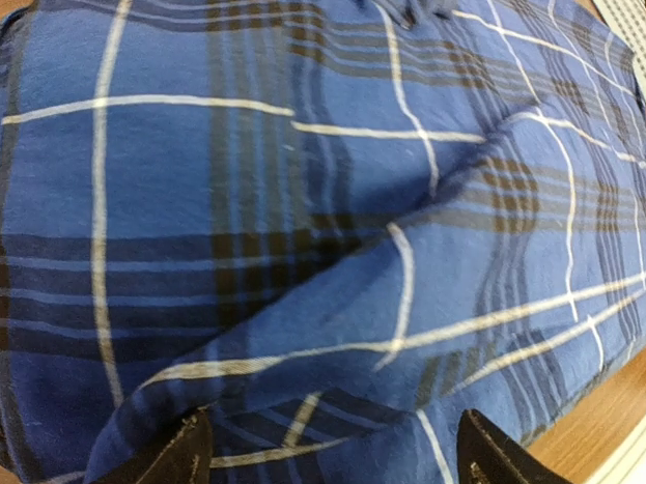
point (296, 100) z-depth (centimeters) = 12.7
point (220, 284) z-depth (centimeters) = 10.6
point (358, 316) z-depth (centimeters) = 9.8
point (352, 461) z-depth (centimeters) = 10.3
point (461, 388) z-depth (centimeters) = 11.9
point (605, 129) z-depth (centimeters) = 22.0
